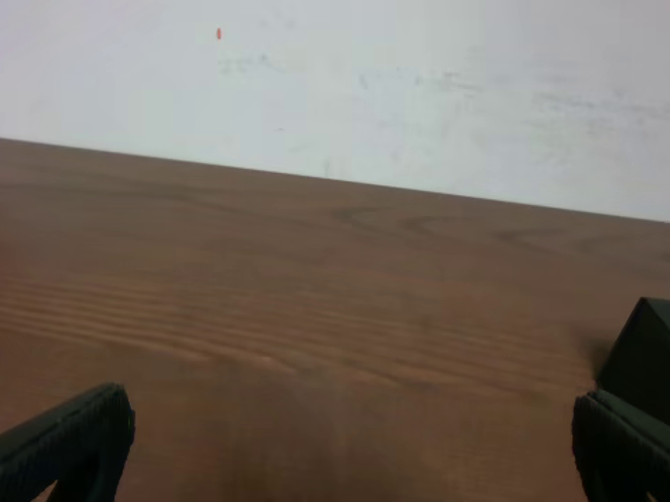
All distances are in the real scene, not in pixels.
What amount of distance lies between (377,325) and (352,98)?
308mm

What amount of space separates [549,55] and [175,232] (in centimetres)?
45.7

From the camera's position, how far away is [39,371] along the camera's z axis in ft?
1.014

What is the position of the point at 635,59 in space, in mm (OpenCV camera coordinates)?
(340, -217, 493)

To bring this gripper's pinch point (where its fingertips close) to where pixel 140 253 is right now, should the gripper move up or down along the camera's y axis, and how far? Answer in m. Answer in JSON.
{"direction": "up", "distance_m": 0.032}

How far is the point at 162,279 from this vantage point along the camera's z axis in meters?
0.405

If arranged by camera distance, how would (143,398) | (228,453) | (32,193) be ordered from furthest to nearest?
(32,193) > (143,398) > (228,453)

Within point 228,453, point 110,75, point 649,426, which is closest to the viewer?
point 649,426

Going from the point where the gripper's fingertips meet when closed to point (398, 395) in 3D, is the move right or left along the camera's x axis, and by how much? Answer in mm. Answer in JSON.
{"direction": "right", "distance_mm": 41}

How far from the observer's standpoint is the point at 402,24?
19.95 inches

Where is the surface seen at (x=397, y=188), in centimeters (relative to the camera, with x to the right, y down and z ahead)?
(8.4, -8.3, 60.6)

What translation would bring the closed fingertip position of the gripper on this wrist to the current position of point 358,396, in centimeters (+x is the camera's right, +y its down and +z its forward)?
(1.2, 6.6, 21.6)

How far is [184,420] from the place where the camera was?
28.6 centimetres

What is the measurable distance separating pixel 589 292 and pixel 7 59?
29.28 inches

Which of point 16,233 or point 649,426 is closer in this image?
point 649,426

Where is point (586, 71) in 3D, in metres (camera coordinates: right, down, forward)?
(0.290, -0.207, 0.505)

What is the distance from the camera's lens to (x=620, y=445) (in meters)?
0.077

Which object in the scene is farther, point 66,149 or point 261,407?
point 66,149

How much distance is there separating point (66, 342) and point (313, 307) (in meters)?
0.184

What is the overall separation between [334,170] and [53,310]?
362 millimetres

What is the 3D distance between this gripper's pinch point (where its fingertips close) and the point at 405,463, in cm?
20.3

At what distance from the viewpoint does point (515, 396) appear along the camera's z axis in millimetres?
319

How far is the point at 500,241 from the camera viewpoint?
1.666ft

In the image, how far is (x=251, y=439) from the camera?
0.277 metres

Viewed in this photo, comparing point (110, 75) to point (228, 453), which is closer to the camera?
point (228, 453)

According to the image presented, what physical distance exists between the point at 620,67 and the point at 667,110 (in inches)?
3.28

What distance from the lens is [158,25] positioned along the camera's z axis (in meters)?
0.548
